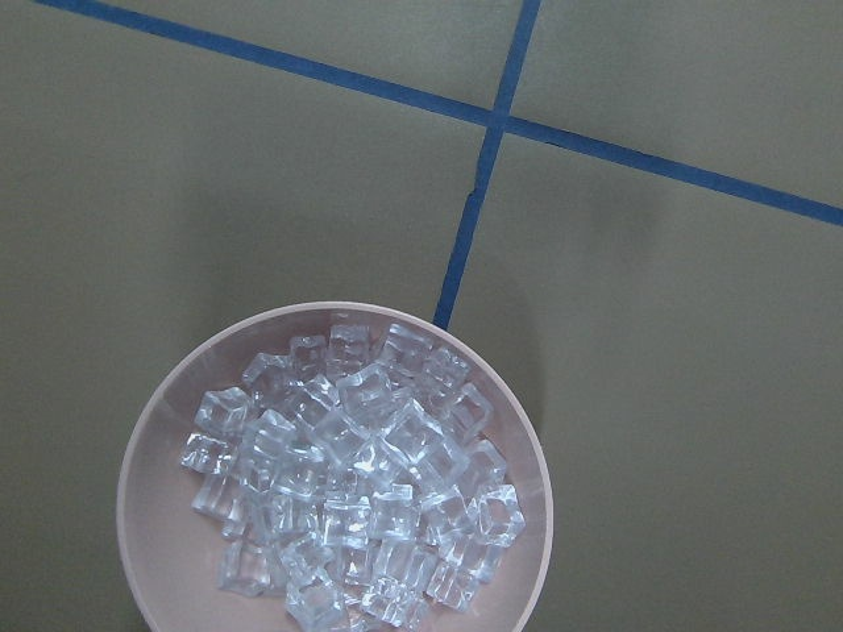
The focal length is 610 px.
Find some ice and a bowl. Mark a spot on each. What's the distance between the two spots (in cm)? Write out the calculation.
Ice: pixel (502, 520), depth ≈ 32.1 cm
Bowl: pixel (171, 545), depth ≈ 31.5 cm
Offset in the image plane ≈ 17.2 cm
Depth offset = 32.1 − 31.5 = 0.6 cm
Distance = √(offset in the image plane² + depth offset²) = √(17.2² + 0.6²) = 17.2 cm
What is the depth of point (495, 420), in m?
0.319
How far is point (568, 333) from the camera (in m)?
0.373
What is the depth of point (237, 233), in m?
0.372
